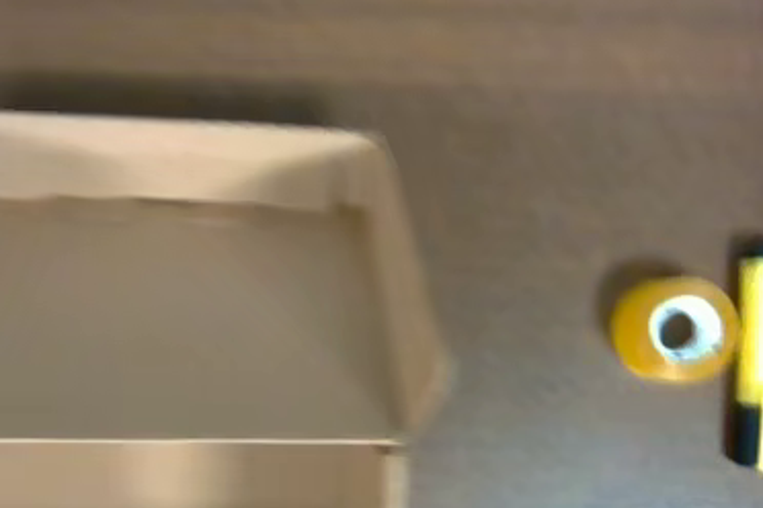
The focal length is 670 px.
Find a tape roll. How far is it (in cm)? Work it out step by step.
Position in the image: (673, 316)
Opposite edges: (610, 329), (737, 329)
Span in pixels = 737 - 610 = 127 px
Real span ≈ 6.2 cm
Distance from the camera = focal length × real span / span in pixels = 670 × 6.2 / 127 = 32.7 cm
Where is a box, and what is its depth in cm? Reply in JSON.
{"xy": [103, 357], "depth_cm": 24.8}
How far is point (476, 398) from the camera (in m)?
0.34
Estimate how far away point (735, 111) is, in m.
0.36
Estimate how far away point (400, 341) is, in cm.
26.2
